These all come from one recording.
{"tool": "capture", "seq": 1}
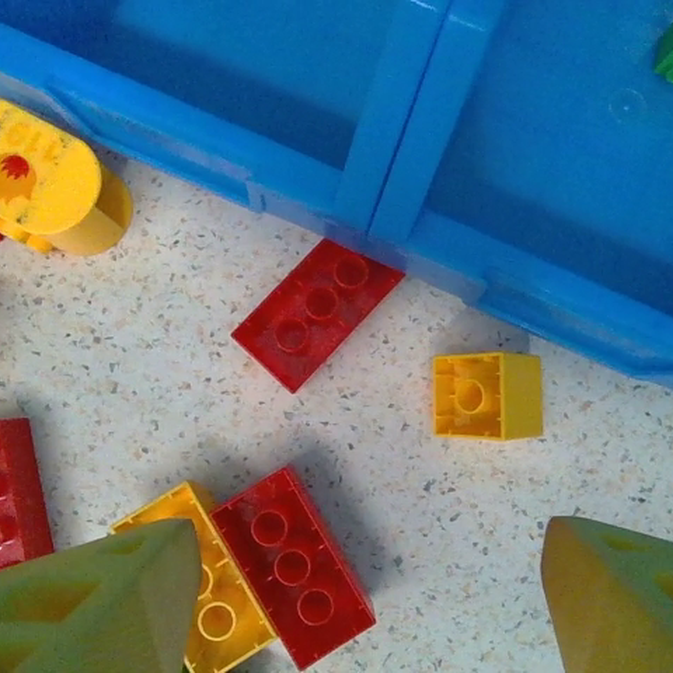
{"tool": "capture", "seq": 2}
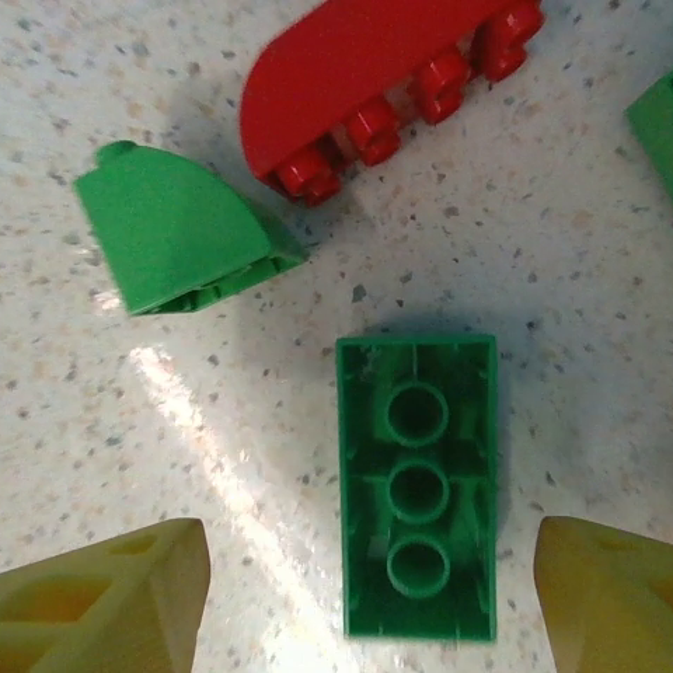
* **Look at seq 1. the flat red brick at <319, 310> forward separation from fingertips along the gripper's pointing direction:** 120 mm
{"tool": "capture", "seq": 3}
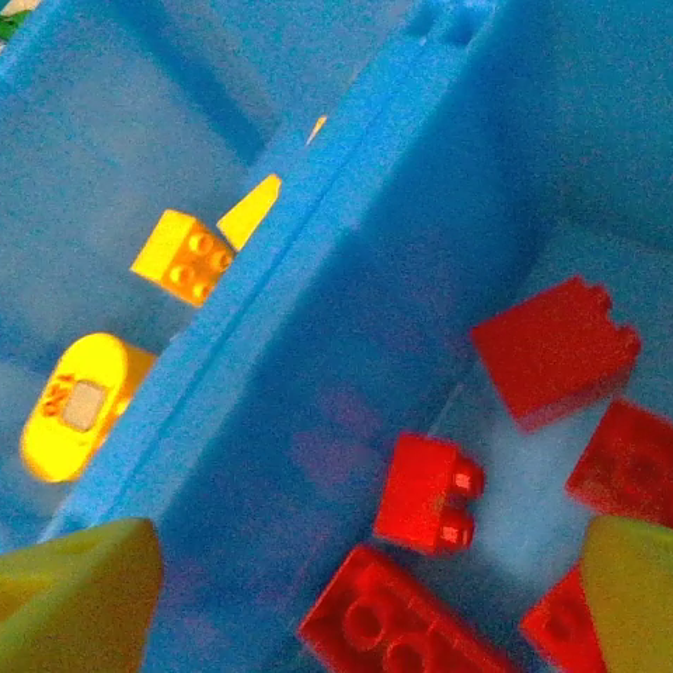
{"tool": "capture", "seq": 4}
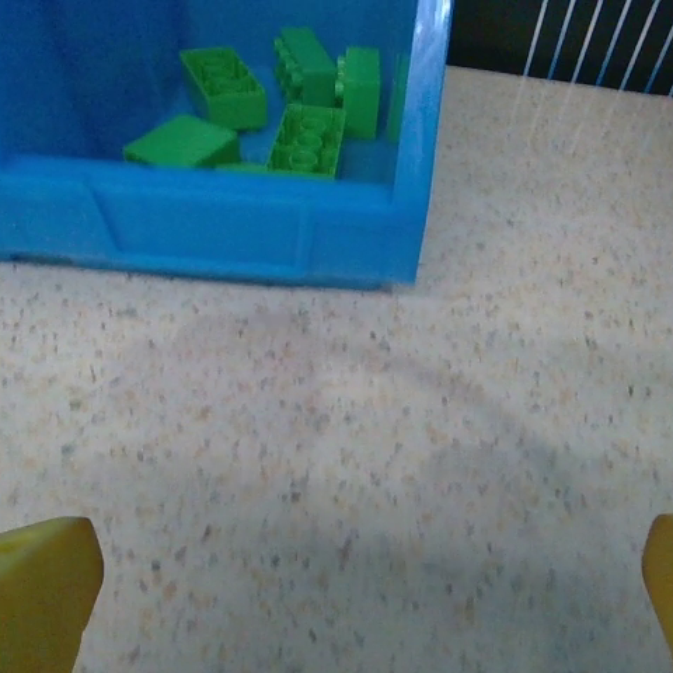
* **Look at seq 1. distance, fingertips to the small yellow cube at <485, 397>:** 117 mm
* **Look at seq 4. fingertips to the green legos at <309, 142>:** 215 mm
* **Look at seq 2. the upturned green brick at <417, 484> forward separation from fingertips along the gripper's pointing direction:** 26 mm
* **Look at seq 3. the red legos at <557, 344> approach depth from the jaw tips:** 82 mm
